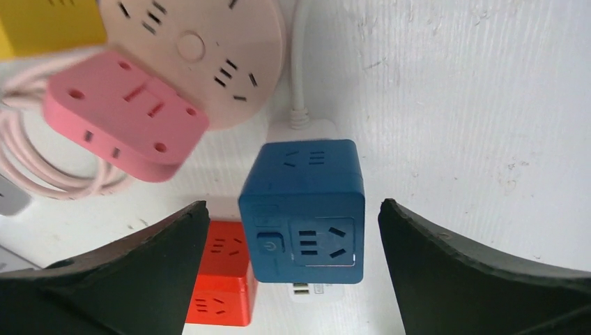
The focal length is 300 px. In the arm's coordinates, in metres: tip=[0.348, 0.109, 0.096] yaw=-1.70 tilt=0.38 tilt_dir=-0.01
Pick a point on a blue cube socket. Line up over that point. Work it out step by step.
Blue cube socket: pixel (302, 197)
Where the gripper would land: (292, 204)
Error right in the image ≈ 0.005 m
Error up in the image ≈ 0.014 m
Image right, in the arm's axes = (cos(yaw), sin(yaw)) = (cos(-1.70), sin(-1.70)) = (-0.129, -0.992)
Image up, in the arm's axes = (-sin(yaw), cos(yaw)) = (0.992, -0.129)
Move = error right × image right + error up × image up = 0.005 × (-0.129, -0.992) + 0.014 × (0.992, -0.129) = (0.013, -0.007) m
Target = tip + move = (0.348, 0.109) + (0.013, -0.007) = (0.361, 0.102) m
Distance to move = √(0.013² + (-0.007)²) = 0.015 m
Lined up before moving (within 0.02 m)? 0.015 < 0.02, so yes
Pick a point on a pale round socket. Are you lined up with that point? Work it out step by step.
Pale round socket: pixel (208, 43)
Where the gripper would land: (292, 204)
Error right in the image ≈ -0.047 m
Error up in the image ≈ 0.068 m
Image right, in the arm's axes = (cos(yaw), sin(yaw)) = (cos(-1.70), sin(-1.70)) = (-0.129, -0.992)
Image up, in the arm's axes = (-sin(yaw), cos(yaw)) = (0.992, -0.129)
Move = error right × image right + error up × image up = -0.047 × (-0.129, -0.992) + 0.068 × (0.992, -0.129) = (0.074, 0.038) m
Target = tip + move = (0.348, 0.109) + (0.074, 0.038) = (0.422, 0.147) m
Distance to move = √(0.074² + 0.038²) = 0.083 m
Lined up (within 0.02 m)? 0.083 ≥ 0.02, so no
